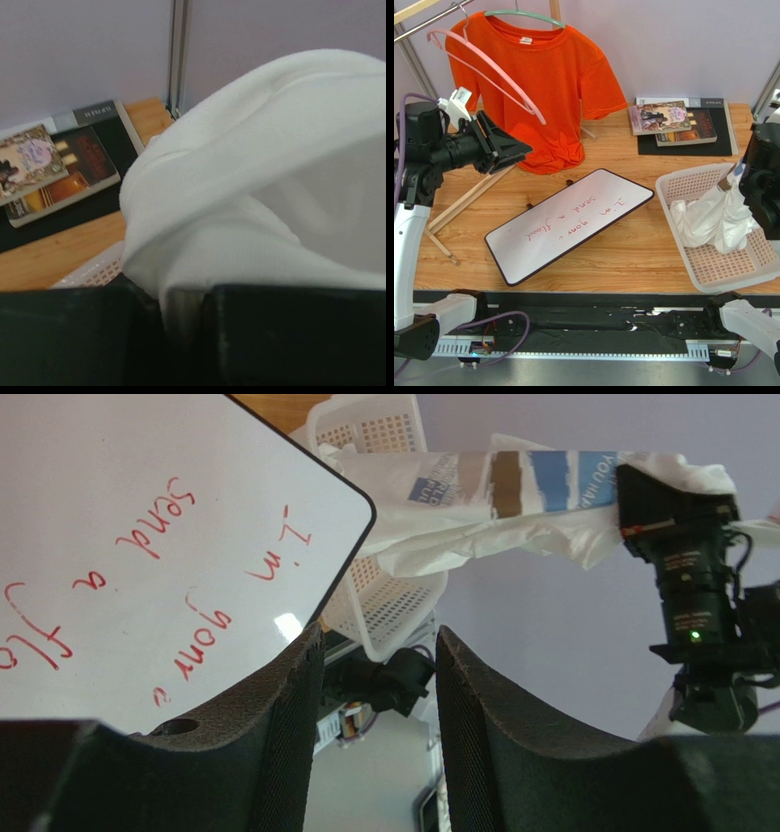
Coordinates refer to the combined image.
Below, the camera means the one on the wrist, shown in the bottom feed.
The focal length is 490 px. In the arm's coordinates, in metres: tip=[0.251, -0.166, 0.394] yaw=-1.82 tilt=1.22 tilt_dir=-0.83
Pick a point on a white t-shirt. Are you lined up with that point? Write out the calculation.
White t-shirt: pixel (503, 503)
Going straight down, the gripper lands at: (8, 601)
Error right in the picture ≈ 0.377 m
Error up in the picture ≈ 0.102 m
Picture right, in the arm's axes = (cos(yaw), sin(yaw)) = (cos(-1.82), sin(-1.82)) = (-0.247, -0.969)
Picture up, in the arm's axes = (-sin(yaw), cos(yaw)) = (0.969, -0.247)
Move = error right × picture right + error up × picture up = 0.377 × (-0.247, -0.969) + 0.102 × (0.969, -0.247) = (0.006, -0.391) m
New position = tip + move = (0.251, -0.166) + (0.006, -0.391) = (0.257, -0.557) m
Distance to move = √(0.006² + (-0.391)²) = 0.391 m
Lined up (within 0.02 m)? 0.391 ≥ 0.02, so no
